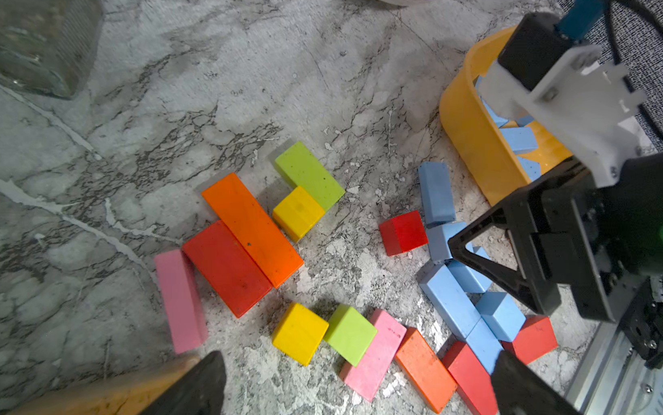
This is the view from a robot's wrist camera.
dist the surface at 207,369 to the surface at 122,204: 0.17 meters
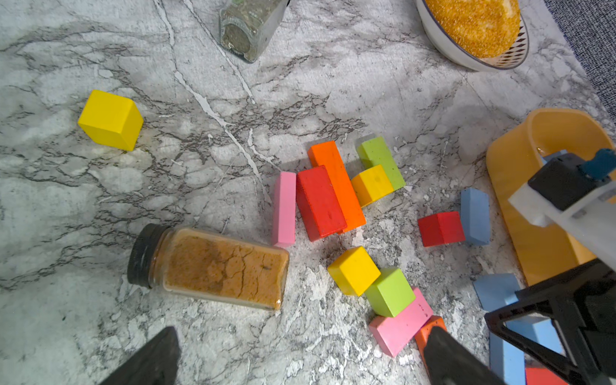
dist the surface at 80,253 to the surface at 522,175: 0.44 meters
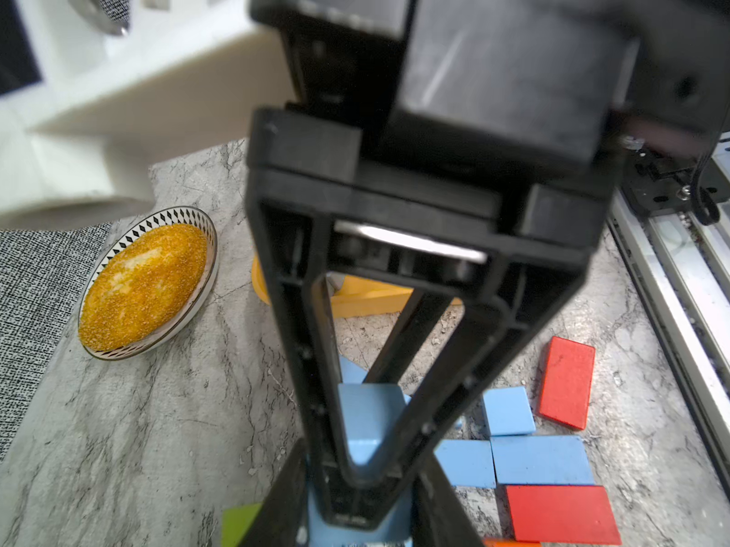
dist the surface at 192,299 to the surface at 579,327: 0.38 meters
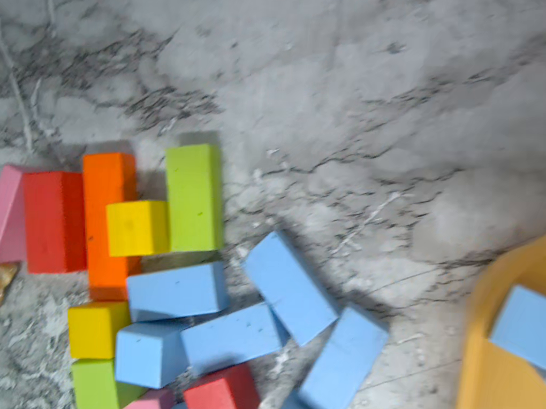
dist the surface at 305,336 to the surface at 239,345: 0.04 meters
